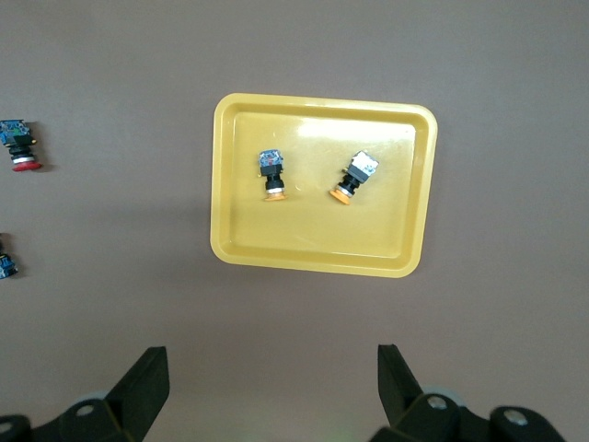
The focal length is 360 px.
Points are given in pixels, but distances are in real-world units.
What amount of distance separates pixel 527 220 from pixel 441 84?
25.4 cm

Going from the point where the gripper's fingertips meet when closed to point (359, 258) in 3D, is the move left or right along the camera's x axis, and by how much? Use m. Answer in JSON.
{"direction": "right", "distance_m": 0.113}

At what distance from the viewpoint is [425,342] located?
0.606 m

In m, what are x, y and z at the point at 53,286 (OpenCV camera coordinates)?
(-0.438, 0.116, 0.636)

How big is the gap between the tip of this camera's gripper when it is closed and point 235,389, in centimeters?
55.0

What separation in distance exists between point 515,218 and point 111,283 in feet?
2.256

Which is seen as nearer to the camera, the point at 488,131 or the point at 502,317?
the point at 488,131

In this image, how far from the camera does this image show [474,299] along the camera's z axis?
58.7 centimetres

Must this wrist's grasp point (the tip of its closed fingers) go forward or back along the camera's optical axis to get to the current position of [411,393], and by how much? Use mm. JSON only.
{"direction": "back", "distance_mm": 50}

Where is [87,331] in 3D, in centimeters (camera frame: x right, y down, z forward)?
(-38.3, 19.9, 64.7)

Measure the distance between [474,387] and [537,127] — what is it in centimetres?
44.1

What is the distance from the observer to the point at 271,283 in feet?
1.990

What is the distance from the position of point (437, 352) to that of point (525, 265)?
0.664ft

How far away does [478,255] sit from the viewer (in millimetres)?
574

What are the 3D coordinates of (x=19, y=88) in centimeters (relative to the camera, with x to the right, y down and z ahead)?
(-45.3, -21.9, 57.8)

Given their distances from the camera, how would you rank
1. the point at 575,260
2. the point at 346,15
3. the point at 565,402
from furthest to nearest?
1. the point at 565,402
2. the point at 575,260
3. the point at 346,15

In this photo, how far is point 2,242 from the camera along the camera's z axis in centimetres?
62.7

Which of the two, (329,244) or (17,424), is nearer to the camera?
(17,424)

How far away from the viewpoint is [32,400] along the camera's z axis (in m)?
0.680

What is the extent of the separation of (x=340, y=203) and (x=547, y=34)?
0.385 m

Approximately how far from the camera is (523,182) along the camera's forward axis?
1.804 feet

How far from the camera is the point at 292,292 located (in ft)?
1.992

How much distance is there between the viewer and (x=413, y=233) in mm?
554

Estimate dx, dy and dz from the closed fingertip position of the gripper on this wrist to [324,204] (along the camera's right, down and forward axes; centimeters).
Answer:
(5.6, -8.8, 41.6)

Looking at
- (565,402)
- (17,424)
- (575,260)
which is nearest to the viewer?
(17,424)

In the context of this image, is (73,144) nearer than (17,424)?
No

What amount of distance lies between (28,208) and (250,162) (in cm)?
40.1
